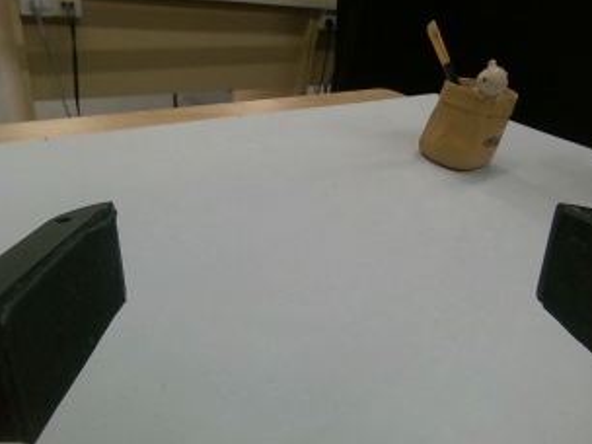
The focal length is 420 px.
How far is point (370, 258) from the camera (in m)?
0.278
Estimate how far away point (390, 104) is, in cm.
61.5
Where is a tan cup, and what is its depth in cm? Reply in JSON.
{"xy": [462, 133], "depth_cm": 41.1}
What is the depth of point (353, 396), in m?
0.186
